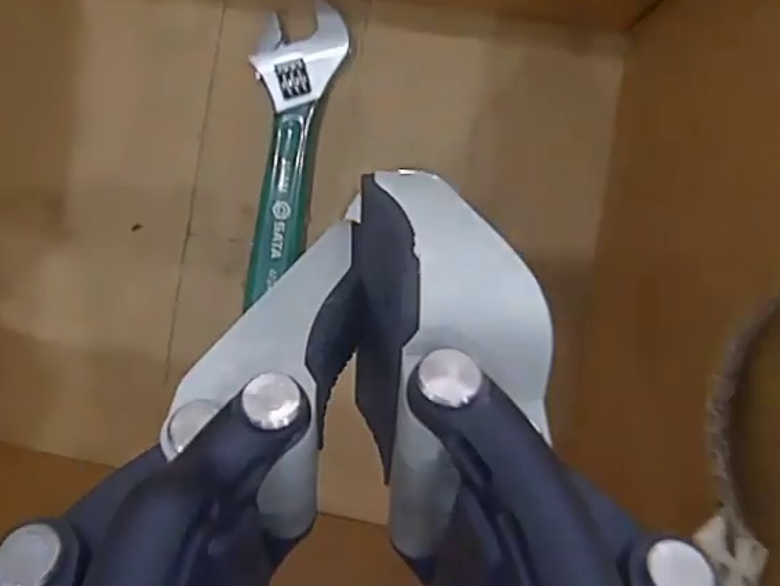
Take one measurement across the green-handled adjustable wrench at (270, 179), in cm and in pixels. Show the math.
Physical size ≈ 11.2 cm
Opposite edges: (244, 298), (302, 40)
Apparent size = √((302 - 244)² + (298 - 40)²) = 264 px
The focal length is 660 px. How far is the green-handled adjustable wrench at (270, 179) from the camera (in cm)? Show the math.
Distance from the camera = focal length × physical size / apparent size = 660 × 11.2 / 264 = 28.0 cm
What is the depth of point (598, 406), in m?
0.245
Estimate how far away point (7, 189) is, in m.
0.298
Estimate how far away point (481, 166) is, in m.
0.282
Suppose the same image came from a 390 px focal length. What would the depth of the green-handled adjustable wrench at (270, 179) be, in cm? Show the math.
Distance from the camera = focal length × physical size / apparent size = 390 × 11.2 / 264 = 16.5 cm
